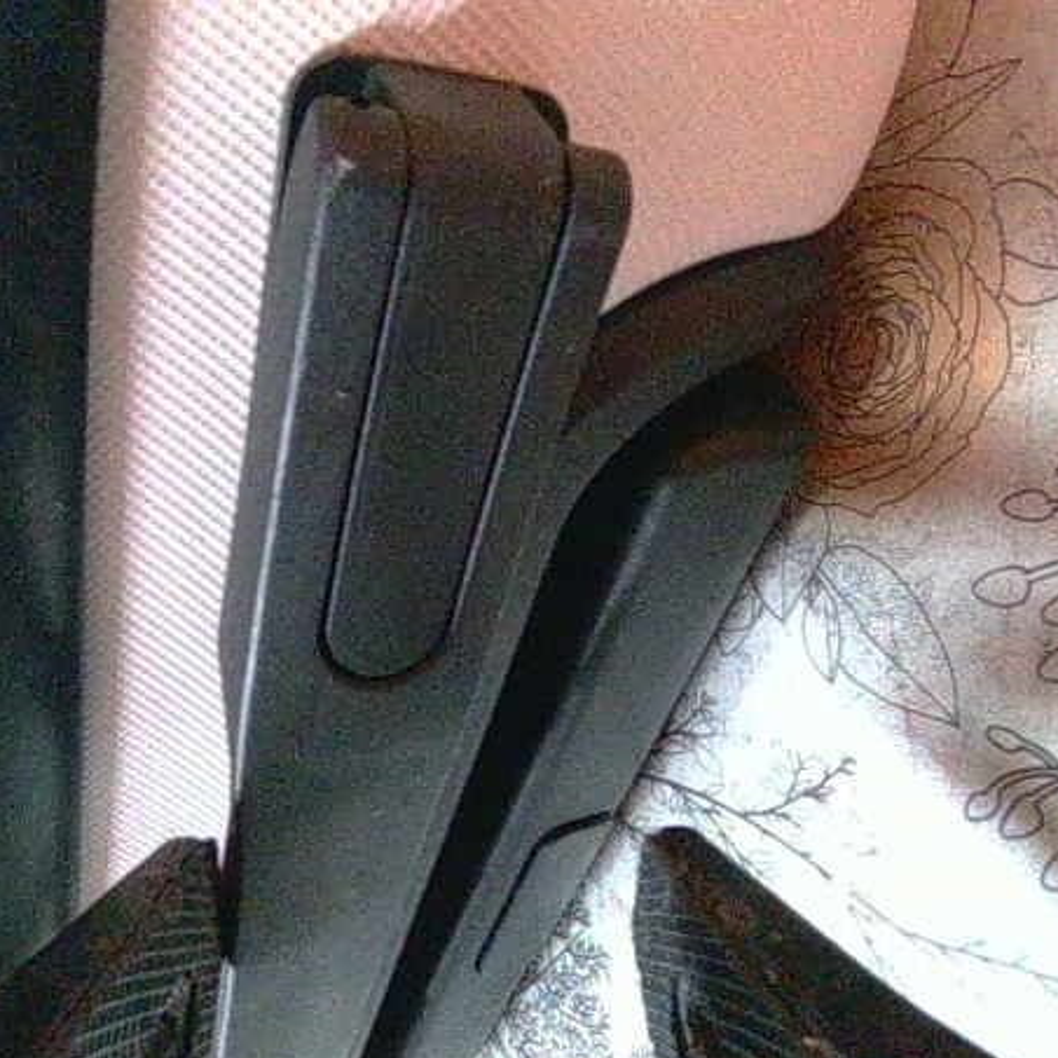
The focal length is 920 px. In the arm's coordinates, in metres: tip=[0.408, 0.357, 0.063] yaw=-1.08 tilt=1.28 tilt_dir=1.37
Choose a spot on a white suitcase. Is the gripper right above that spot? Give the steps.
White suitcase: at (186, 305)
Spot straight below the gripper: (429, 875)
Gap right in the image: about 0.023 m, ignoring height (the point only appears left of the landing spot because of the viewpoint)
Gap up in the image: about 0.049 m
Image right, in the arm's axes = (cos(yaw), sin(yaw)) = (cos(-1.08), sin(-1.08)) = (0.471, -0.882)
Image up, in the arm's axes = (-sin(yaw), cos(yaw)) = (0.882, 0.471)
Move = gap right * image right + gap up * image up = 0.023 * (0.471, -0.882) + 0.049 * (0.882, 0.471) = (0.054, 0.003) m
Target = tip + move = (0.408, 0.357) + (0.054, 0.003) = (0.462, 0.360) m
Distance to move = sqrt(0.054^2 + 0.003^2) = 0.054 m
Lined up (within 0.02 m)? 0.054 >= 0.02, so no
